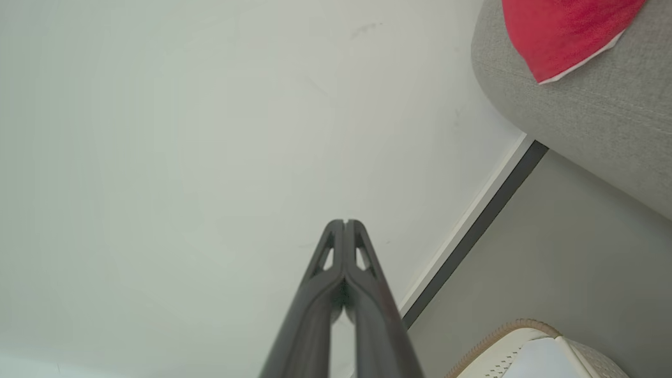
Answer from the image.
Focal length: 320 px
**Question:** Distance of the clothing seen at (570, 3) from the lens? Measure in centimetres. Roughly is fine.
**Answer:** Close to 19 cm.

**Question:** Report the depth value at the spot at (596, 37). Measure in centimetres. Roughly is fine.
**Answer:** 19 cm or so.

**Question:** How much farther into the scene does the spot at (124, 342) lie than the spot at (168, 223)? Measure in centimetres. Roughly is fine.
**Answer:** Just about 14 cm.

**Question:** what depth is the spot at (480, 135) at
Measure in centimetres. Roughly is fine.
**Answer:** It's roughly 58 cm from the lens.

